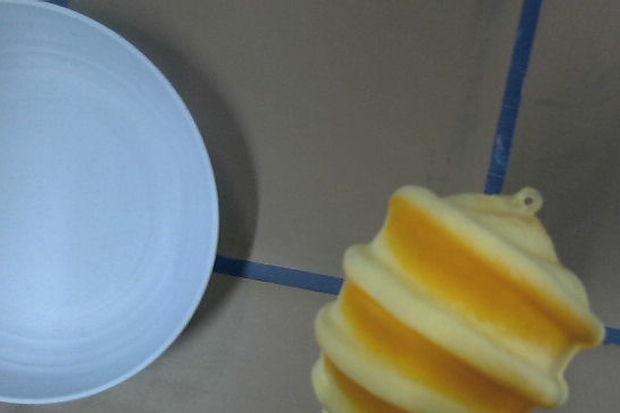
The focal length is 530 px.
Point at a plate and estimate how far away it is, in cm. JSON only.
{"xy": [109, 200], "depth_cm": 28.9}
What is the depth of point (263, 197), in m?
0.292
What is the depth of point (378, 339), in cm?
12.9
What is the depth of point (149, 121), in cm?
28.1
